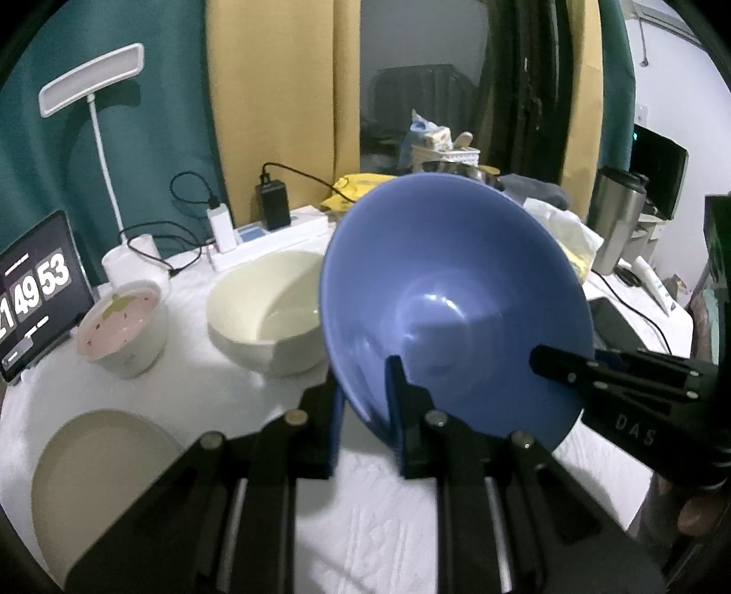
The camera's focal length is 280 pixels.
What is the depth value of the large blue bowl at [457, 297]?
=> Estimated at 8 inches.
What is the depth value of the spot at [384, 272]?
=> Estimated at 7 inches.
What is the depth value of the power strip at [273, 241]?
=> Estimated at 15 inches.
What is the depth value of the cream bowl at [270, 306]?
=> Estimated at 11 inches.
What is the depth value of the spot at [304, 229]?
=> Estimated at 16 inches.
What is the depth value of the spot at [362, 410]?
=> Estimated at 4 inches.
